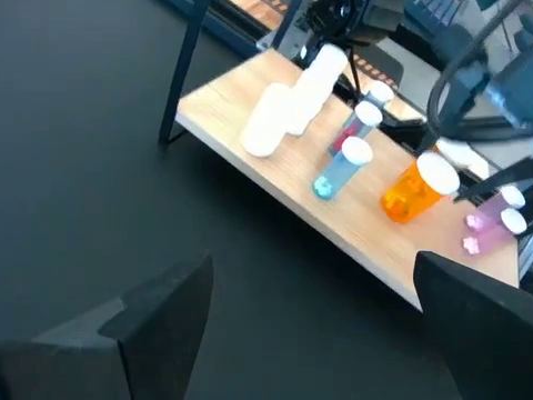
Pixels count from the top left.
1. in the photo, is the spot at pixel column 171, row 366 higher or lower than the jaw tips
lower
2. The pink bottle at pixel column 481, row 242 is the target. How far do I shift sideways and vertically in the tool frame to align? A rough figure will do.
right by 8 in and down by 5 in
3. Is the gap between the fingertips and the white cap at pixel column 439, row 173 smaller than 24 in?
yes
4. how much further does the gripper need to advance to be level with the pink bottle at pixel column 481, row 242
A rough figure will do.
10 in
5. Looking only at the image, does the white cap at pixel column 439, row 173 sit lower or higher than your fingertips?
higher
